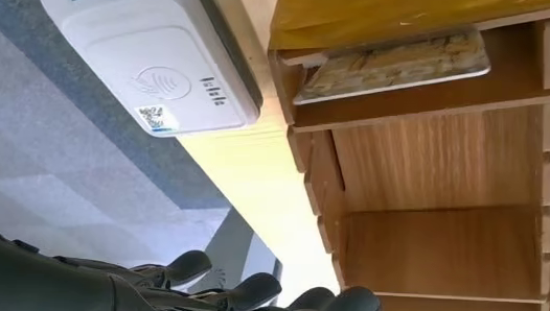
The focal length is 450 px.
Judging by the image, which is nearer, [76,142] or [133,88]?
[133,88]

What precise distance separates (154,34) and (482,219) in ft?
0.657

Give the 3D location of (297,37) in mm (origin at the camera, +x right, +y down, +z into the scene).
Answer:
(9, -48, 188)

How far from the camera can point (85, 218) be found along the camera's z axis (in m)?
2.472

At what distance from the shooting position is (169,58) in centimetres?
25.3

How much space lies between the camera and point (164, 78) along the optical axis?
0.877ft

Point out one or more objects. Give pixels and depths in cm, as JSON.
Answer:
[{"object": "white card reader", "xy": [150, 39], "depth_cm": 24.4}, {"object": "patterned card", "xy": [397, 65], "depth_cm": 14.5}]

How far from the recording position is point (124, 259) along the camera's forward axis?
296.6 centimetres

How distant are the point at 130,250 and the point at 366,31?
287.5 centimetres

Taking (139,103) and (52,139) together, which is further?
(52,139)

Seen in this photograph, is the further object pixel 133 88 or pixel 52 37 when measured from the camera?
pixel 52 37

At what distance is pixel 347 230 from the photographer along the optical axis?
266 millimetres

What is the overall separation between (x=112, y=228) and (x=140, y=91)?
7.944 feet

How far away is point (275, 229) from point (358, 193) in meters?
0.215

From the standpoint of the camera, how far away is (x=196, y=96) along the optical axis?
0.275 meters

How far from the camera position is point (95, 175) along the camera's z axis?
2.019m

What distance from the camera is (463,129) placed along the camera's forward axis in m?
0.225

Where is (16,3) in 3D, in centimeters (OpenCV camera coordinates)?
(-72.5, -42.6, 125.6)
